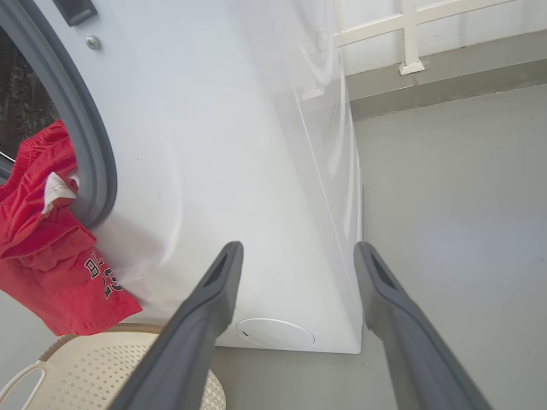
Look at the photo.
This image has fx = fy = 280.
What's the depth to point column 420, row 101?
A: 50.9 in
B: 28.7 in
B

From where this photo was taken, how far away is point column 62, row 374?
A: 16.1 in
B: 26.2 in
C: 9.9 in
A

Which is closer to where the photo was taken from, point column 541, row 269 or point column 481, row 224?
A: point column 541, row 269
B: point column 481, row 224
A

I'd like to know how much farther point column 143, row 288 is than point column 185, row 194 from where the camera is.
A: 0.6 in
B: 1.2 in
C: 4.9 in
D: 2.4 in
C

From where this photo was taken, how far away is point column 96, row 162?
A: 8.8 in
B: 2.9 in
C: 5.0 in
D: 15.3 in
A

